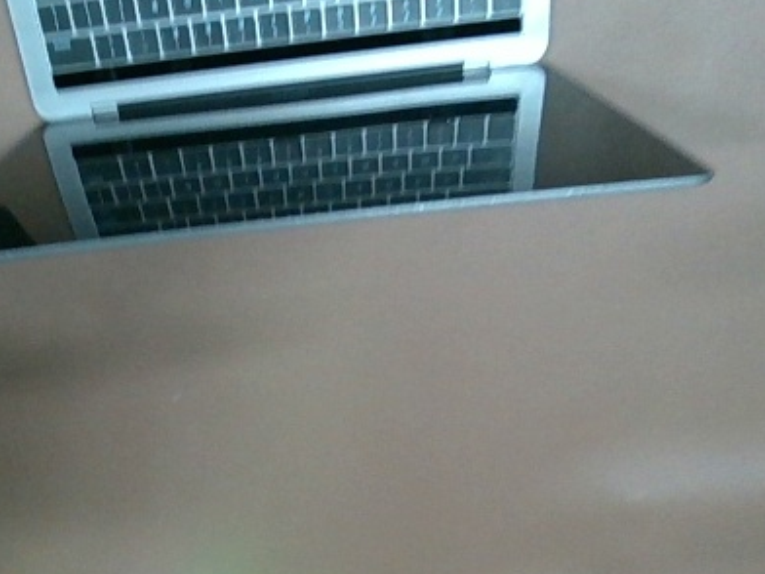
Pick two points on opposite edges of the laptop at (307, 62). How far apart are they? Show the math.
Real span ≈ 29.9 cm
Endpoints: (22, 62), (537, 62)
Span in the image = 537 - 22 = 515 px
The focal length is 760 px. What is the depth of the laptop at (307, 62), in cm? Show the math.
Distance from the camera = focal length * real span / span in the image = 760 * 29.9 / 515 = 44.1 cm
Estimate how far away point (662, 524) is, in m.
0.605
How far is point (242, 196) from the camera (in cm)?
31.2
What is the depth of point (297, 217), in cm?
28.3
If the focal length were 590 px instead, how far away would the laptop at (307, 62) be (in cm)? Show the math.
Distance from the camera = focal length * real span / span in the image = 590 * 29.9 / 515 = 34.3 cm
